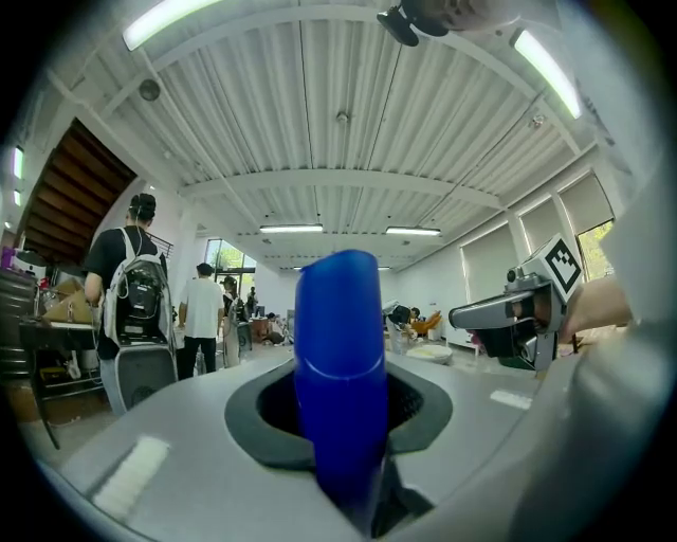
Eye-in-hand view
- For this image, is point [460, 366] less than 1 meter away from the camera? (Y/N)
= N
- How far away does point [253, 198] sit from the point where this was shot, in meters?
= 2.348
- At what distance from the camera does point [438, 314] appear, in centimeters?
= 410.6
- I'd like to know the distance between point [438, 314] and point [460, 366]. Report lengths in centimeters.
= 214.3
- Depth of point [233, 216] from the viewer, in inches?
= 109.1
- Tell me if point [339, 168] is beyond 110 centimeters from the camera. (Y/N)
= Y
